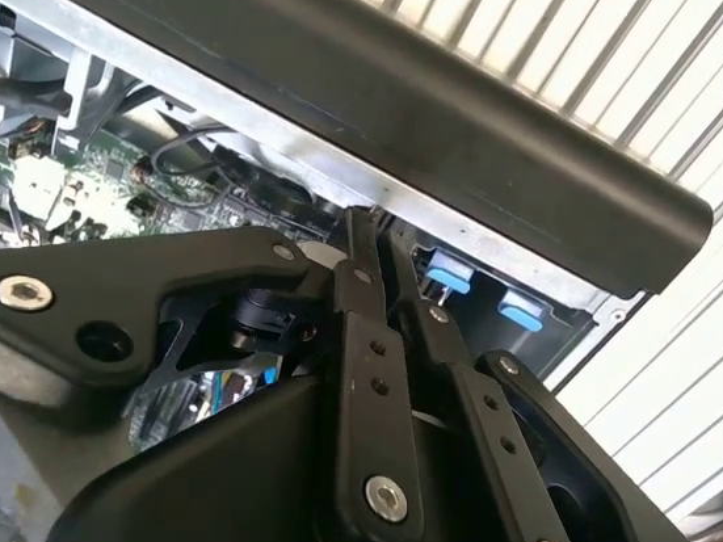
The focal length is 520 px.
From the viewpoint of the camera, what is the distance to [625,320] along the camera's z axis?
0.178 m

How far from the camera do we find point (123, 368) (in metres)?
0.068

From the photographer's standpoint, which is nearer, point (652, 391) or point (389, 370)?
point (389, 370)

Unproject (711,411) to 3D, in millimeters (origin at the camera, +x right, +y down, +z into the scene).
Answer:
(262, 105, 390)

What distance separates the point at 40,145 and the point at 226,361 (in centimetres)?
31.2

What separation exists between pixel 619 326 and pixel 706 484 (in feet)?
1.156

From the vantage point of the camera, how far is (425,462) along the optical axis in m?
0.085

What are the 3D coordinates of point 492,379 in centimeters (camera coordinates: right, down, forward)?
(2.6, 2.2, 10.4)

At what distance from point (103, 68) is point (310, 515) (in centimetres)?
17.3

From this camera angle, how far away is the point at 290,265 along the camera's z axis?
114 millimetres

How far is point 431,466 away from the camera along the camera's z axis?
0.084 metres

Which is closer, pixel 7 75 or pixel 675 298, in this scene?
pixel 7 75

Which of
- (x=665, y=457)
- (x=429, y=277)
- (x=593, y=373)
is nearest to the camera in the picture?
(x=429, y=277)

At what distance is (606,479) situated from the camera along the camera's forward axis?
0.093 meters

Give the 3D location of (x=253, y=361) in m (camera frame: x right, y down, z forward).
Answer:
(-0.023, 0.019, 0.111)

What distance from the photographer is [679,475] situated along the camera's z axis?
42.5cm

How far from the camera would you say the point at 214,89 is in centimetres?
15.7

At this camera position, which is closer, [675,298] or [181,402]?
[675,298]

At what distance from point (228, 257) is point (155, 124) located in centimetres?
27.0

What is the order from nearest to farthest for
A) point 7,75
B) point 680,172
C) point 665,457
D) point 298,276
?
point 298,276 → point 7,75 → point 680,172 → point 665,457

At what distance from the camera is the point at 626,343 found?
0.370 meters

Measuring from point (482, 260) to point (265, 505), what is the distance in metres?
0.124

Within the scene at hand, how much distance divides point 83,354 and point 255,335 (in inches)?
1.82
